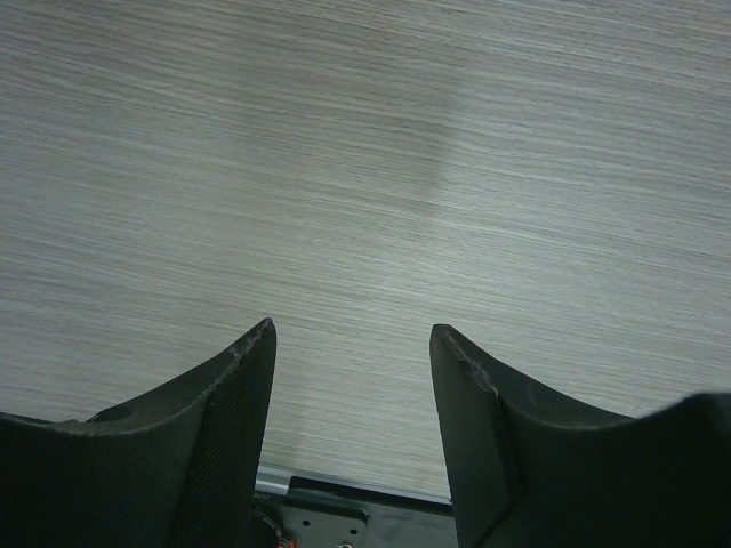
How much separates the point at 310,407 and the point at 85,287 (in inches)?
7.14

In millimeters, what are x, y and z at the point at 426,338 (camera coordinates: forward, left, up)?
(311, -41, -43)

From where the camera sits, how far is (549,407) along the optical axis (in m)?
0.079

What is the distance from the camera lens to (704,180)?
10.28 inches

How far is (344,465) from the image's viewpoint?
35.7cm

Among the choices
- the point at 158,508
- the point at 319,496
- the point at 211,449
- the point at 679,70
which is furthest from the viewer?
the point at 319,496

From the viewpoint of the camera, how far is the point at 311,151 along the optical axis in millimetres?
269

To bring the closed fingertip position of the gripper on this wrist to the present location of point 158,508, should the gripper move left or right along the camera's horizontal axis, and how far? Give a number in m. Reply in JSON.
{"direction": "left", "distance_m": 0.025}

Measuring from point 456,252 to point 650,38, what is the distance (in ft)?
0.508

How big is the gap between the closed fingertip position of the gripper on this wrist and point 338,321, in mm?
162

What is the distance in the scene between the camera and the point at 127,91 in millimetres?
261

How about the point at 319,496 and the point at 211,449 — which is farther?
the point at 319,496

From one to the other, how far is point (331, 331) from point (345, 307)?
21 millimetres

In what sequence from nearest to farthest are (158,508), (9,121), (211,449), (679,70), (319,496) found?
(158,508), (211,449), (679,70), (9,121), (319,496)

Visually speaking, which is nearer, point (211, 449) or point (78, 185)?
point (211, 449)

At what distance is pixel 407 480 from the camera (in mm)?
359

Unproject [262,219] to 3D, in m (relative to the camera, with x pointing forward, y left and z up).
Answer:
(0.286, 0.067, 0.036)

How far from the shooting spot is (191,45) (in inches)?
9.86

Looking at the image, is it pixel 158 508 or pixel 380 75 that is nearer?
pixel 158 508

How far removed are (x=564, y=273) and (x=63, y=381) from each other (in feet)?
1.231

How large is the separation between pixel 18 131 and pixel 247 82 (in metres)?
0.149

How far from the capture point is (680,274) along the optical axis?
28.3cm

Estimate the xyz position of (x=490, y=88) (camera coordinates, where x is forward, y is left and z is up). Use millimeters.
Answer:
(250, -69, 105)

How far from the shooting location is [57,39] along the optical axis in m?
0.253

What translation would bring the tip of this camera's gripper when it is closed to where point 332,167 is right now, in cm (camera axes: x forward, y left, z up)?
(12.2, 1.7, 8.4)

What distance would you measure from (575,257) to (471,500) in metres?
0.223

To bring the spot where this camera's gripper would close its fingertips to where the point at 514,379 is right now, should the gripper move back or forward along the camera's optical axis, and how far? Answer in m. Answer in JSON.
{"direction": "back", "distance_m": 0.054}
